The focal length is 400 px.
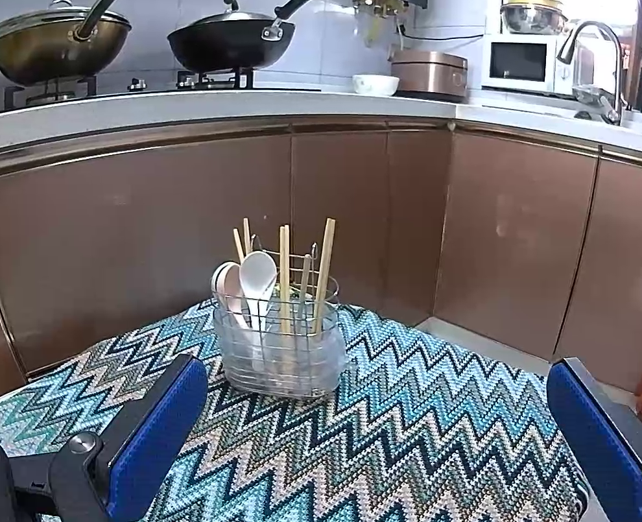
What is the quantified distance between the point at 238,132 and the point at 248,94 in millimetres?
67

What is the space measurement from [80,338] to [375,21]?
5.270 feet

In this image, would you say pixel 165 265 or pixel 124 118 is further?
pixel 165 265

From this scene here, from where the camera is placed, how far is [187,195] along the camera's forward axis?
0.624m

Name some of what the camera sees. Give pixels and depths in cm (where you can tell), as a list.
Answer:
- white counter (174, 107): 54.9 cm
- zigzag cloth (369, 483): 33.5 cm
- clear plastic utensil holder (281, 353)

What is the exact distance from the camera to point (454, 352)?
532mm

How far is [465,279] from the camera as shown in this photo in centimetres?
122.3

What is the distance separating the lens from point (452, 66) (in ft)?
4.553

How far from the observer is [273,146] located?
0.710 meters

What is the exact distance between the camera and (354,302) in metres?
1.025

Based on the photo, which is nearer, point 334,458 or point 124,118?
point 334,458

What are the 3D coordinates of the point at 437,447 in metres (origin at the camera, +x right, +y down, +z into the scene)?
(0.115, 0.195, 0.370)

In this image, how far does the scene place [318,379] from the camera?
439mm

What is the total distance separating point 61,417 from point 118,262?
26.5cm

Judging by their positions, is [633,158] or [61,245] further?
[633,158]

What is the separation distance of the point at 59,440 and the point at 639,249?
1204mm

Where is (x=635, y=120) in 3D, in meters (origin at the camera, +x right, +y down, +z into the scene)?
(1.153, -0.520, 1.076)

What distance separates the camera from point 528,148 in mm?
950
